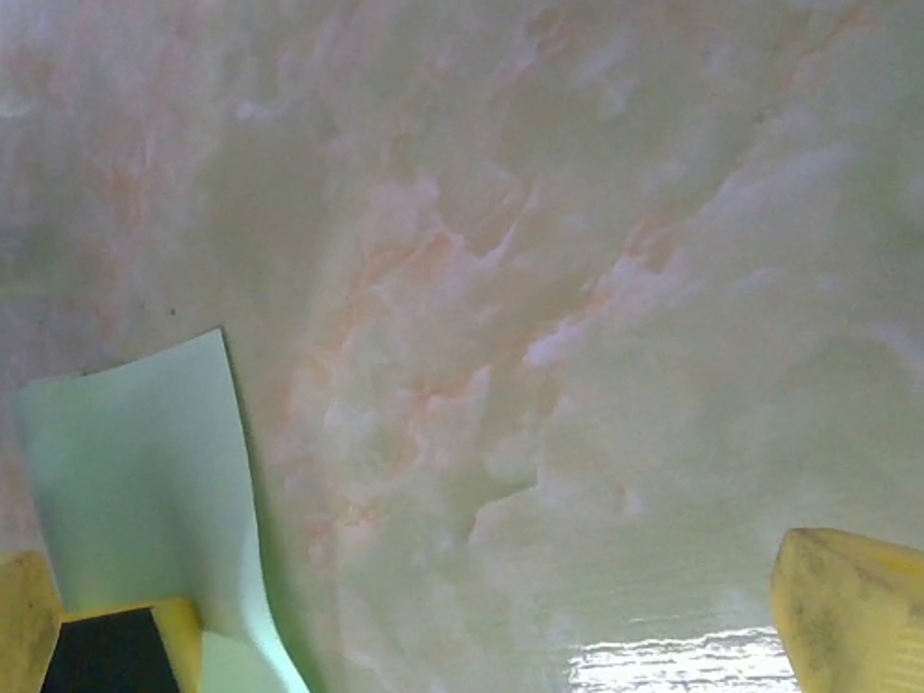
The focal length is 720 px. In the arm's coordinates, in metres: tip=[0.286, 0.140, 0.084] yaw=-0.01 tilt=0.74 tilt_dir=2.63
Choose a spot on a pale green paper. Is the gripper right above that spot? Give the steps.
Pale green paper: pixel (136, 447)
Where the gripper would land: (629, 433)
Offset right in the picture ≈ -0.181 m
Offset up in the picture ≈ -0.035 m
Picture right, in the arm's axes = (cos(yaw), sin(yaw)) = (cos(-0.01), sin(-0.01)) = (1.000, -0.010)
Picture up, in the arm's axes = (-sin(yaw), cos(yaw)) = (0.010, 1.000)
Move = offset right × picture right + offset up × picture up = -0.181 × (1.000, -0.010) + (-0.035) × (0.010, 1.000) = (-0.181, -0.033) m
New position = tip + move = (0.286, 0.140) + (-0.181, -0.033) = (0.105, 0.107) m
Length of the move = √((-0.181)² + (-0.033)²) = 0.184 m
Lined up (within 0.02 m)? 0.184 ≥ 0.02, so no
